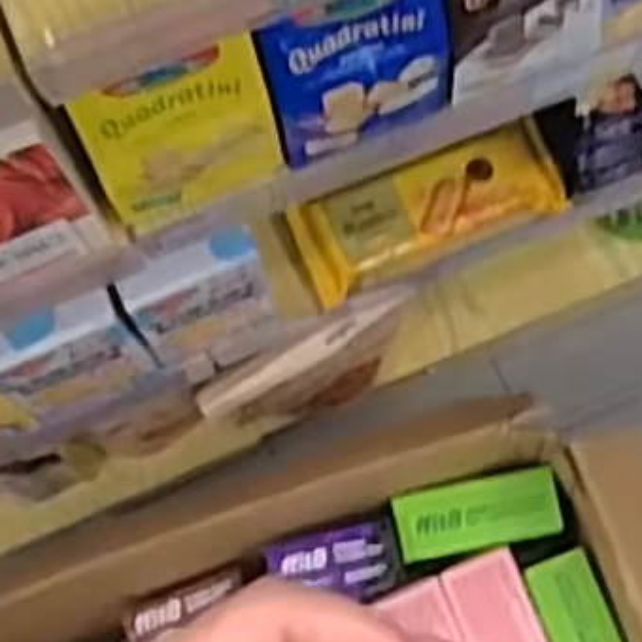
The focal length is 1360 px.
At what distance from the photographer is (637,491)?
41.94 inches

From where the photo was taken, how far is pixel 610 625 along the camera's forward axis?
1128 millimetres

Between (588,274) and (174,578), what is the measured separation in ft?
1.71

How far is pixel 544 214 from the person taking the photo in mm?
1032

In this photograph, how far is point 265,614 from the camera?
0.36 m

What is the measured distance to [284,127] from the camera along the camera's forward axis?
724 millimetres

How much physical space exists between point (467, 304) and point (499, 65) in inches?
25.24

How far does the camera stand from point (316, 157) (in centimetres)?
76.1

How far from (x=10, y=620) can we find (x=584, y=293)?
2.097 ft

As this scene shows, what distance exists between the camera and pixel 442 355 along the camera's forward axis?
137.9 centimetres

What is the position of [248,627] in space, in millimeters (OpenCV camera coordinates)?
(-18, 78, 358)

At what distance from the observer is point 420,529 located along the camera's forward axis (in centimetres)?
115.6

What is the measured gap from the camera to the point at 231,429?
1.35m

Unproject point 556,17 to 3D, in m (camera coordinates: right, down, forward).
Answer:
(0.128, -0.166, 0.728)

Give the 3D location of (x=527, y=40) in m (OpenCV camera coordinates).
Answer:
(0.113, -0.154, 0.734)

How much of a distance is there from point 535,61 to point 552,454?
45.3 cm
